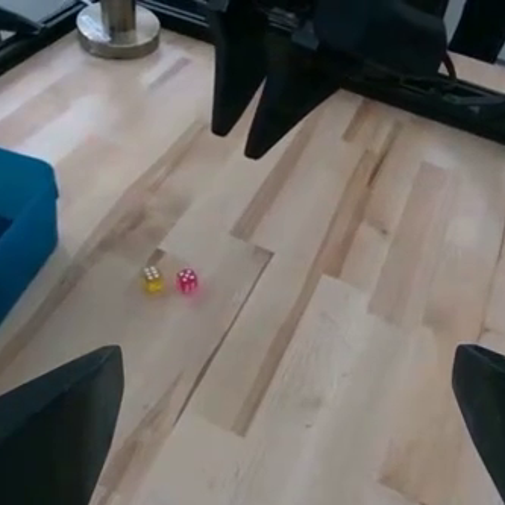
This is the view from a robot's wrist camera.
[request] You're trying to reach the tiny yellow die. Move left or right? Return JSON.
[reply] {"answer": "left"}
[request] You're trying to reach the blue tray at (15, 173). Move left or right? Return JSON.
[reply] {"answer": "left"}
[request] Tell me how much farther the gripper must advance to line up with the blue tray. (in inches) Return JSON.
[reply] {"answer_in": 10.8}
